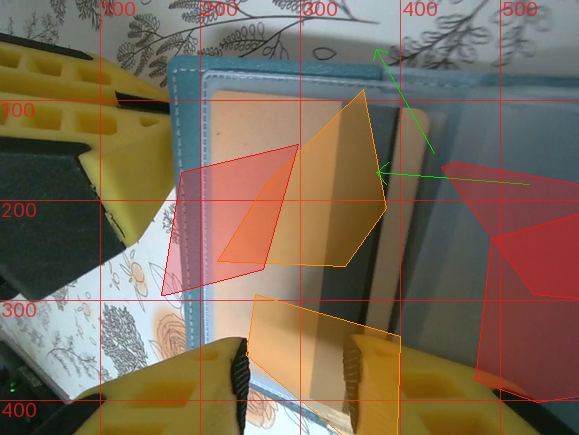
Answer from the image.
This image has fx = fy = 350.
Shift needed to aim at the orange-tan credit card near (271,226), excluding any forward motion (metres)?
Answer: Left: 0.007 meters, up: 0.029 meters.
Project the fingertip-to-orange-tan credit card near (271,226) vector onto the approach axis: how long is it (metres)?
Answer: 0.016 meters.
